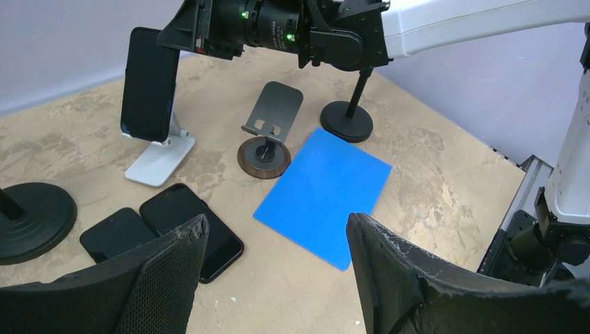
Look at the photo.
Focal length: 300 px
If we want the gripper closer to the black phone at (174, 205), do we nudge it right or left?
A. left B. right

A. left

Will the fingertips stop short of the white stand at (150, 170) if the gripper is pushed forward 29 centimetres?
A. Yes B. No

B. No

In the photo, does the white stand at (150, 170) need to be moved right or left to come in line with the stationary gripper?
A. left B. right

B. right

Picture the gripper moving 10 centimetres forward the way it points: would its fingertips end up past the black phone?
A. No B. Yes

A. No

